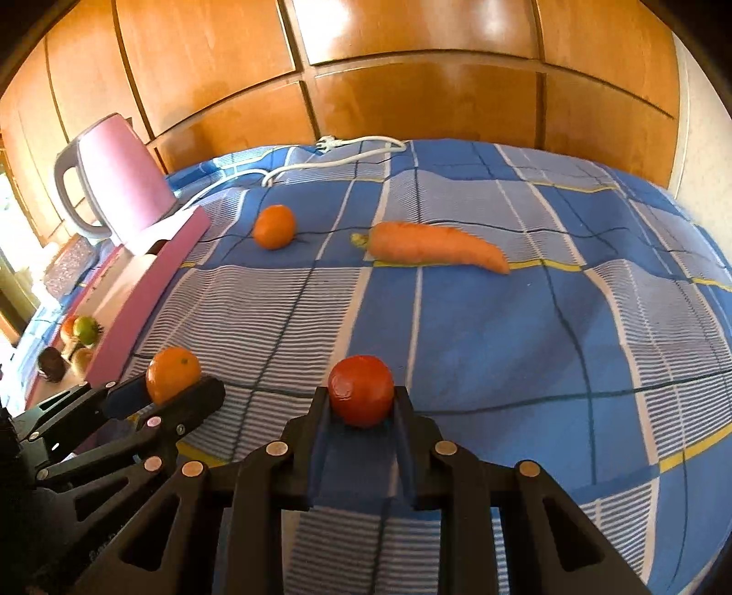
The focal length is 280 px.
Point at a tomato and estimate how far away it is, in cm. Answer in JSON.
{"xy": [361, 389], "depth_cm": 10.6}
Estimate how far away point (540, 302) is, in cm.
14.8
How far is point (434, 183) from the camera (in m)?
0.268
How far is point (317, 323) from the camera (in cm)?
16.8
